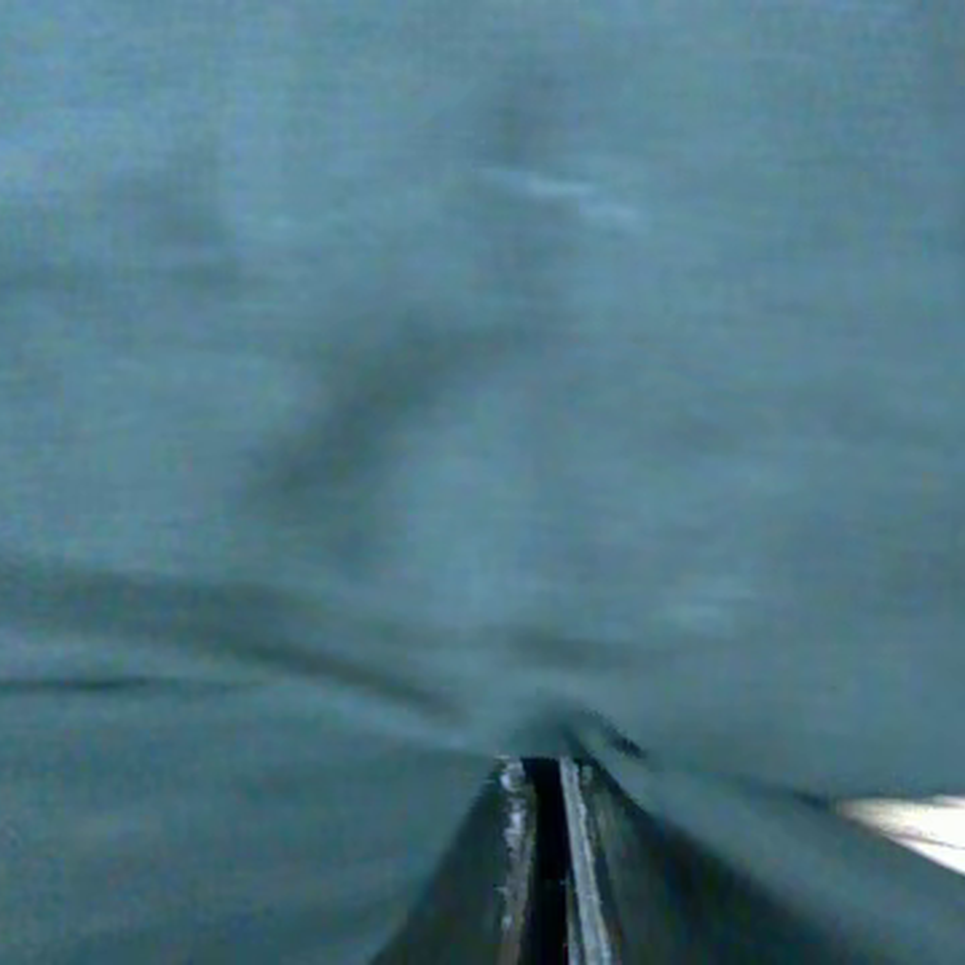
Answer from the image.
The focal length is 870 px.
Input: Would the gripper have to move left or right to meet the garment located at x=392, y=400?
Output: left
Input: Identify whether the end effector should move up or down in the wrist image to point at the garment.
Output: up
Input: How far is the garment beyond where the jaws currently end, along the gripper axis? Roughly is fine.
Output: 3 centimeters
